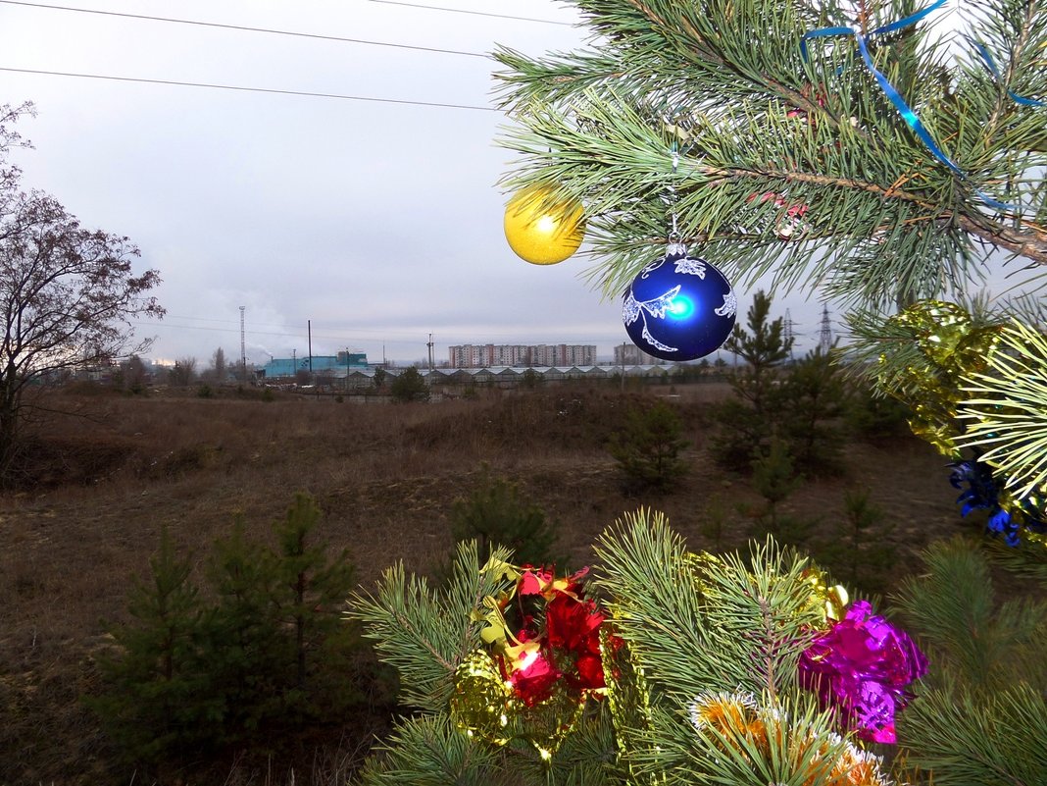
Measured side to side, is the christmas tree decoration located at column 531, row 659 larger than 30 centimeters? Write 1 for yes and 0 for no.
0
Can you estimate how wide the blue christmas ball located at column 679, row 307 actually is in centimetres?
8.2 centimeters
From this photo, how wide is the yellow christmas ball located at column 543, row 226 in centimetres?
6.0 centimeters
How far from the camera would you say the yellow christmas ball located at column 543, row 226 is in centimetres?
53.3 centimeters
